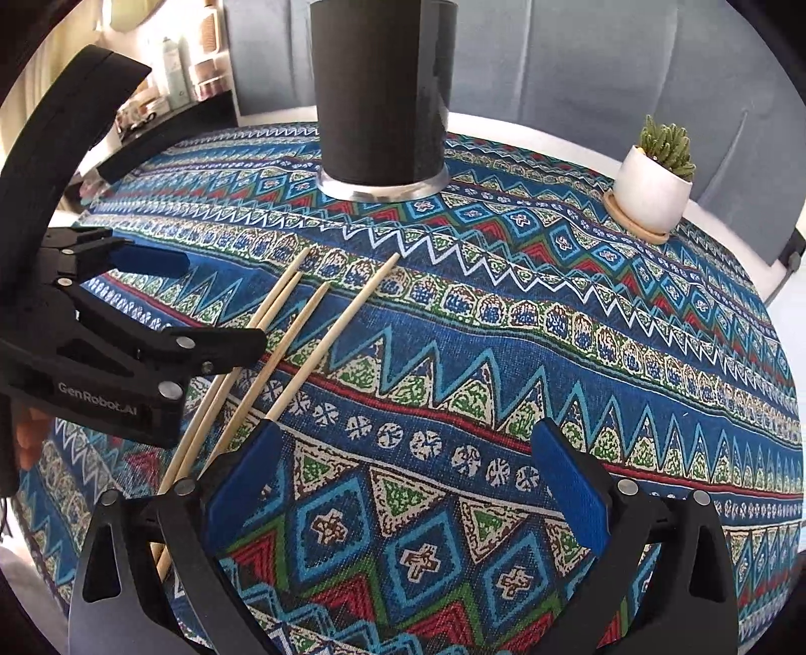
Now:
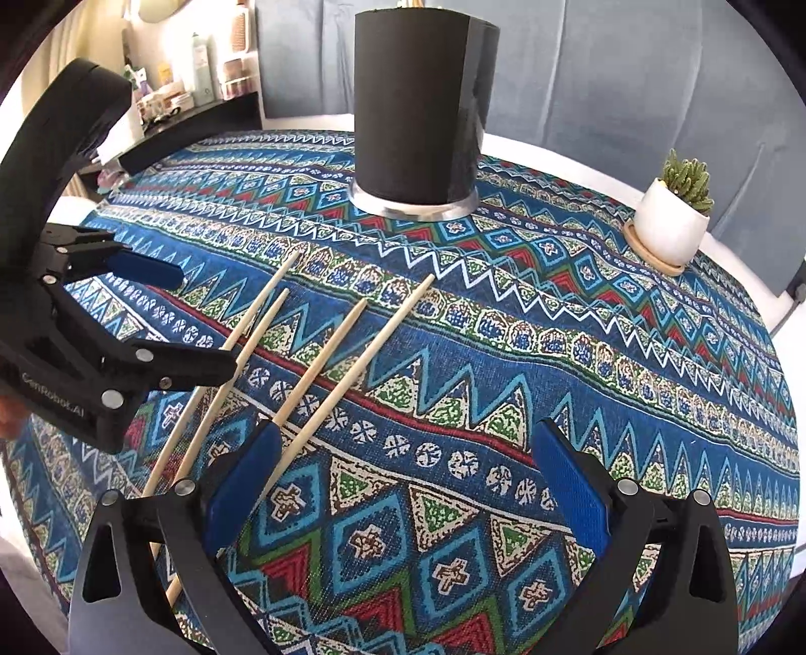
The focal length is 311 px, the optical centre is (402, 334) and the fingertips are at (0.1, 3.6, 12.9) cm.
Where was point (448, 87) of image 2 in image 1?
[405, 67]
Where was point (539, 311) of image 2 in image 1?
[510, 283]
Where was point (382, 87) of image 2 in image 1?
[339, 73]
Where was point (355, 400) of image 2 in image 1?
[317, 383]
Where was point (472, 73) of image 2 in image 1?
[430, 52]
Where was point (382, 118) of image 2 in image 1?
[342, 103]
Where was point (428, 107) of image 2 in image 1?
[386, 89]
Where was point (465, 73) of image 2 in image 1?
[421, 52]
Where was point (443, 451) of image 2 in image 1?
[405, 431]
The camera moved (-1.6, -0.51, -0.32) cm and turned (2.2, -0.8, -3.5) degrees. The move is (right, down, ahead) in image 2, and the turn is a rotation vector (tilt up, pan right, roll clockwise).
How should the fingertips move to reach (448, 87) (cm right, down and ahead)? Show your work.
Match in image 1: (405, 67)
Lens distortion: too large to triangulate
Estimated depth: about 15.2 cm
Right of the camera: about 3.0 cm
Down from the camera: about -15.9 cm
From the fingertips = (right, down, depth) - fingertips = (3.0, -15.9, 15.2) - (0.1, 3.6, 12.9) = (2.9, -19.5, 2.3) cm
Between the fingers? no
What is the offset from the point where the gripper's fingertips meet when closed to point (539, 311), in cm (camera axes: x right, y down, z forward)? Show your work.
Match in image 1: (510, 283)
Lens distortion: too large to triangulate
Estimated depth: about 17.4 cm
Right of the camera: about 8.3 cm
Down from the camera: about -1.4 cm
From the fingertips = (right, down, depth) - fingertips = (8.3, -1.4, 17.4) - (0.1, 3.6, 12.9) = (8.2, -5.0, 4.5) cm
Between the fingers? no
